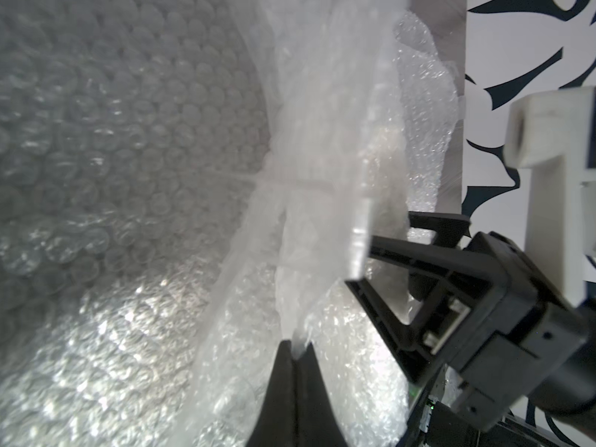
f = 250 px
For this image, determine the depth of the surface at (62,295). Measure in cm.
9.2 cm
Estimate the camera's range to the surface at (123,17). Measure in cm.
9.3 cm
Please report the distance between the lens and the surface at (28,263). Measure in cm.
8.4 cm
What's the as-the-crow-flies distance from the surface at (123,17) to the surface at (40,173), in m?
0.063 m
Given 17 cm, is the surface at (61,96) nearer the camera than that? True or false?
true
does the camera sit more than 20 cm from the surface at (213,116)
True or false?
false
